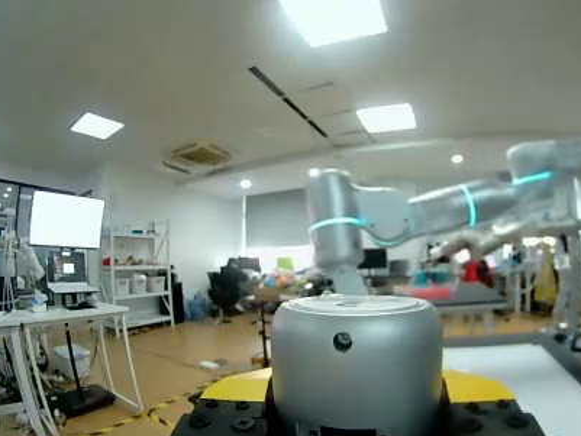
1. How far is the point at (x=171, y=58) away from the point at (x=170, y=139) (cm)?
approx. 173 cm
2. How far is the point at (x=278, y=168) away from the point at (x=284, y=286) (cm)?
approx. 283 cm
3. How far is the point at (x=457, y=93) away from the point at (x=236, y=255) (cm)?
approx. 479 cm
4. How far is the point at (x=284, y=286) from where the picture was taken (cm)?
approx. 243 cm
